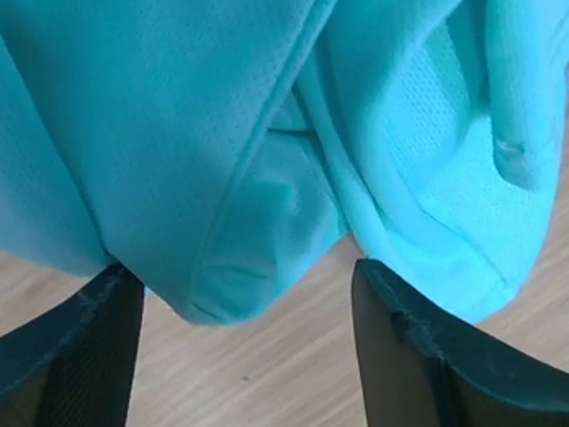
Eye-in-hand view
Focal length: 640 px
closest between pixel [265, 359] and pixel [211, 200] - Pixel [211, 200].
more distant: pixel [36, 380] or pixel [465, 125] - Pixel [465, 125].
pixel [540, 413] to pixel [465, 125] straight line - 118 mm.
nearer the camera, pixel [558, 278] or pixel [540, 413] - Pixel [540, 413].
camera depth of pixel [59, 151] - 133 mm.
